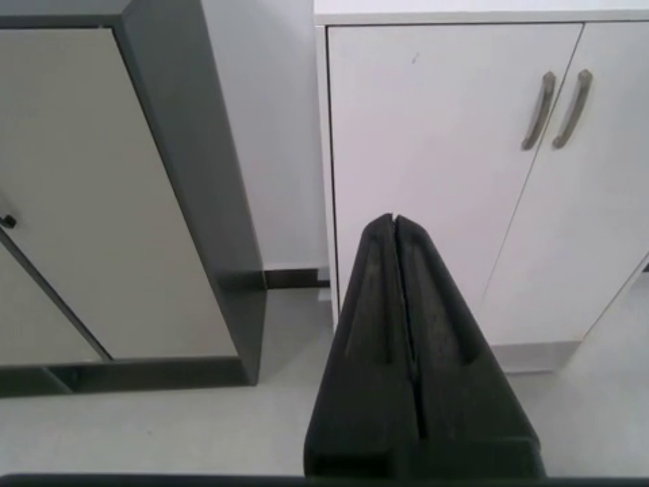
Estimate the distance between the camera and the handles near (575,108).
approximately 48.7 cm
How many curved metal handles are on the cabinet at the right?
There are two curved metal handles.
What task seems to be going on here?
No clear task; the gripper is empty
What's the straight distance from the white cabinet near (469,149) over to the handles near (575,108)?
approximately 12.4 cm
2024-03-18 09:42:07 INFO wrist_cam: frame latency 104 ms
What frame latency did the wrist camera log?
104 ms
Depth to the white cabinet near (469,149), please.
approximately 53.8 cm
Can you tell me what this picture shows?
A closed black gripper points toward the floor in front of a white cabinet, with a grey-framed cabinet standing to the left.
